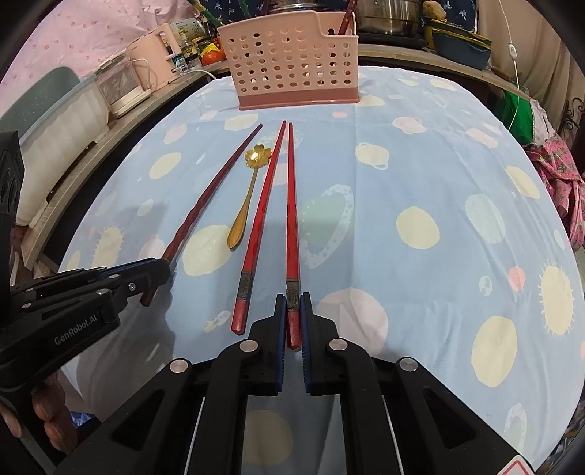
The camera sees the outer bright red chopstick at (291, 204) at a depth of 7 in.
Point (124, 117) is at a depth of 17 in.
Looking through the camera, point (243, 143) is about 9 in away.
Looking at point (327, 342) and point (136, 268), the one further back is point (136, 268).
In the real scene, point (457, 356) and the outer bright red chopstick at (291, 204) are separated by 6 in, point to point.
Point (278, 122) appears at a camera distance of 10 in.
